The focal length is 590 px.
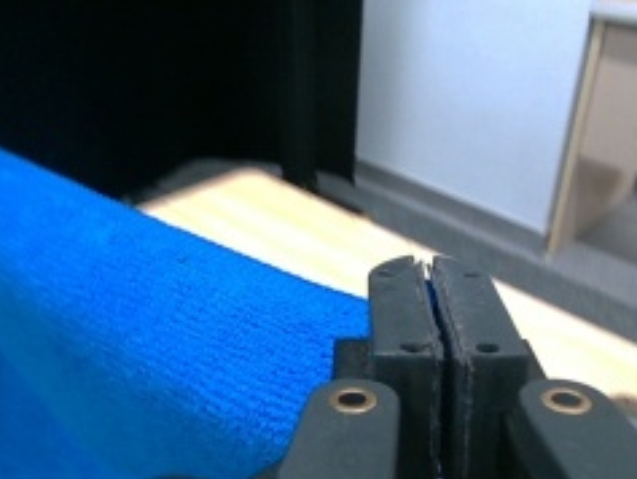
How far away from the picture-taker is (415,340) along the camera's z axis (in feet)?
0.259

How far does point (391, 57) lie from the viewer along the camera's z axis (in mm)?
1826

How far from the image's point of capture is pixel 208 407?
98mm

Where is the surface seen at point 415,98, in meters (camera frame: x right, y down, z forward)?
(0.304, -0.437, 1.816)

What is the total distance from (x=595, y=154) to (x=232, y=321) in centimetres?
159.7

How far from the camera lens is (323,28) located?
1.649m

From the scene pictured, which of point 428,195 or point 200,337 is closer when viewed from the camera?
point 200,337

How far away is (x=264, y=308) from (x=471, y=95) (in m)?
1.676

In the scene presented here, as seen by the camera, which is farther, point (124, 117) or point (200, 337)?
point (124, 117)

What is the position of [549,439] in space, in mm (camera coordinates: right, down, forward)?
(24, 21, 59)

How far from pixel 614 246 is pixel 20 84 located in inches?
63.66

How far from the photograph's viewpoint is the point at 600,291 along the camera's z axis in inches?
59.12

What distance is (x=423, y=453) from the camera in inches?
3.00

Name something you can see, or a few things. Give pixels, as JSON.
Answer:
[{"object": "cloth", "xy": [73, 351]}]

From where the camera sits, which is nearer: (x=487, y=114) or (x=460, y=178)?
(x=487, y=114)

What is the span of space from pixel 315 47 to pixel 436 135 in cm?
44.9

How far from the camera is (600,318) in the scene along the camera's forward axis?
1.405 meters

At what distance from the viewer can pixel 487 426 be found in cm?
7.4
